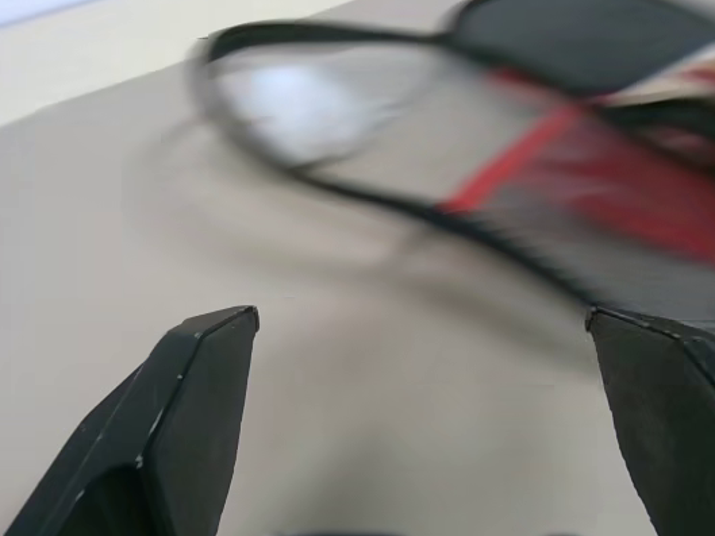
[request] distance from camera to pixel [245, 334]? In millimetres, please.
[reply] Somewhere near 95 millimetres.
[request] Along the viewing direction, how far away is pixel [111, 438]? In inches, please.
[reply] Pixel [111, 438] sits about 2.4 inches away.
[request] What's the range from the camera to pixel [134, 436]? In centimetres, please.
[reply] 6.2 centimetres.
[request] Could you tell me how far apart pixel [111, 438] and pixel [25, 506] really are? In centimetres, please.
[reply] Just about 1.0 centimetres.
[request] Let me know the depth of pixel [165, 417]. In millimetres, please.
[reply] 64 millimetres.
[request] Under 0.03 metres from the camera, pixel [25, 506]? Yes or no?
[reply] no
